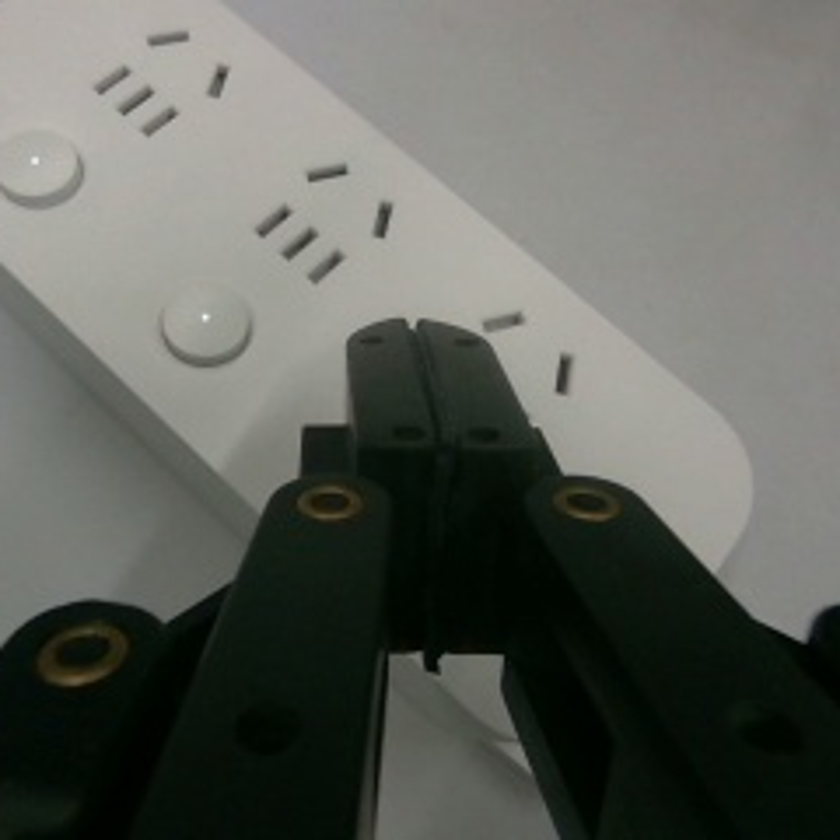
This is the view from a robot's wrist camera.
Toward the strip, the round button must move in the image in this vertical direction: up.
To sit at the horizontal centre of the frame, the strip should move right.
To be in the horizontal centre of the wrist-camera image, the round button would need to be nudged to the right.
